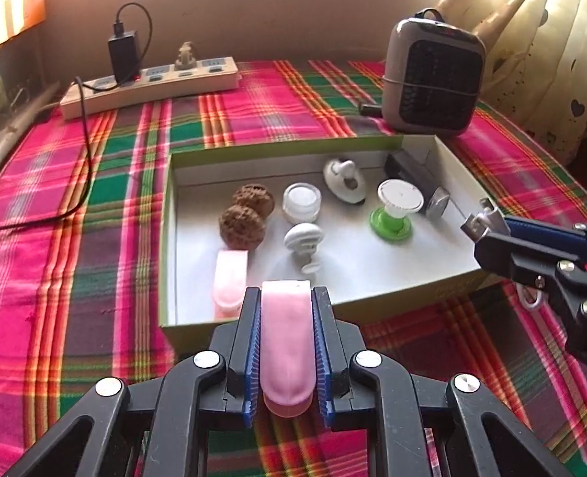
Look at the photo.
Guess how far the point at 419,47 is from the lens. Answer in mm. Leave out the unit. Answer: 264
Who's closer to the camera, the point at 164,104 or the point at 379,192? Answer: point at 379,192
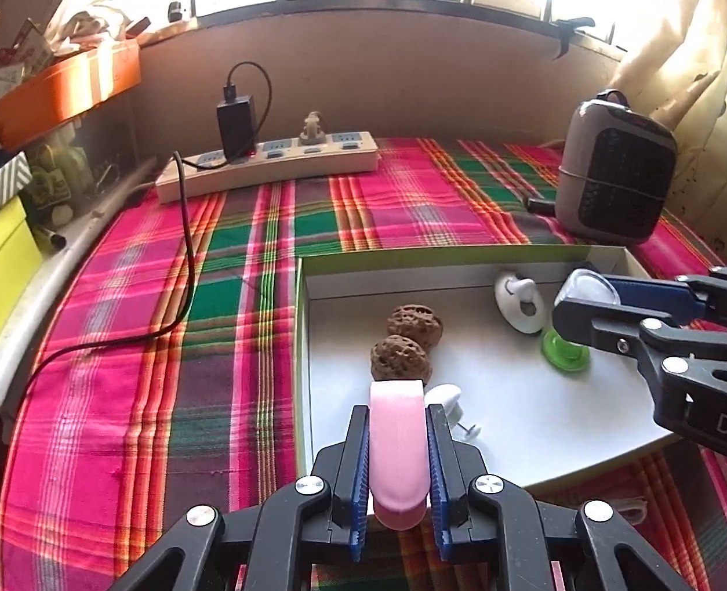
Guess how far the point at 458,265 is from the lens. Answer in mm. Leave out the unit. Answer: 219
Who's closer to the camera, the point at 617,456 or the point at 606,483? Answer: point at 617,456
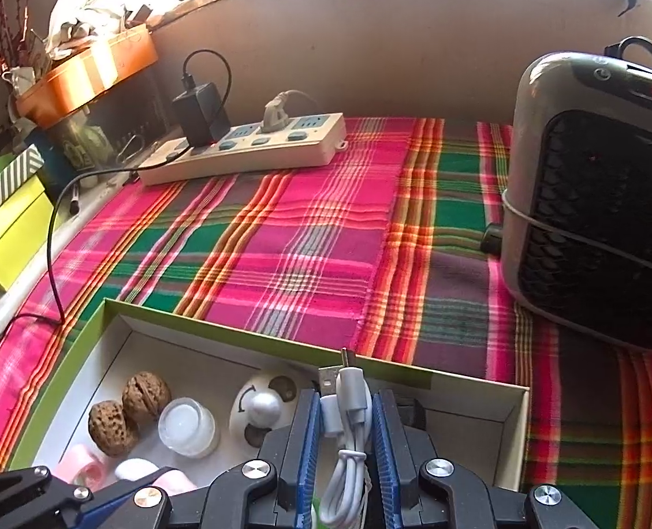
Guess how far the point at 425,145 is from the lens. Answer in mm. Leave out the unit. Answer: 317
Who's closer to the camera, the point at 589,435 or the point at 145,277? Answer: point at 589,435
